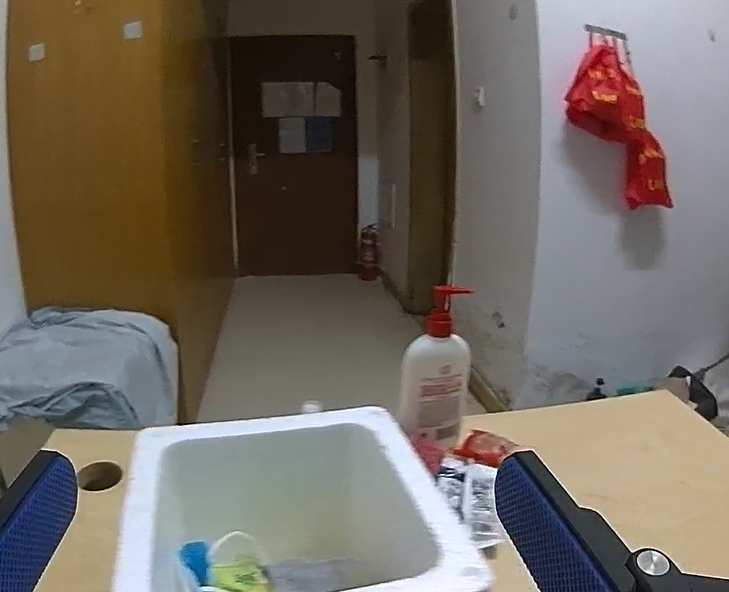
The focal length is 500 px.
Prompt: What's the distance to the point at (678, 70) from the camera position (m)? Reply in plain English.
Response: The camera is separated from the point at (678, 70) by 1.62 m.

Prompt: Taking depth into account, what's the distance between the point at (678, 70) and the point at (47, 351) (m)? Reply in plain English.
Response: The Euclidean distance from the point at (678, 70) to the point at (47, 351) measures 2.56 m.

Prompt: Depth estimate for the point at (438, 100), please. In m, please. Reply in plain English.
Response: The z-distance from the camera to the point at (438, 100) is 2.75 m.

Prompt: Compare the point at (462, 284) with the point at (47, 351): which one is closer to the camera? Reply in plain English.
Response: Checking the point at (462, 284) against the point at (47, 351), the one with less depth is the point at (47, 351).

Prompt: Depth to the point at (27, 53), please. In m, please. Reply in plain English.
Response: The depth of the point at (27, 53) is 1.30 m.

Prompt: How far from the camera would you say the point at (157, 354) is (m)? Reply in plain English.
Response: From the viewpoint of this photo, the point at (157, 354) is 1.55 m away.

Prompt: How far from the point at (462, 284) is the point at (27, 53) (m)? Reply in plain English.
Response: distance from the point at (27, 53) to the point at (462, 284) is roughly 2.13 m

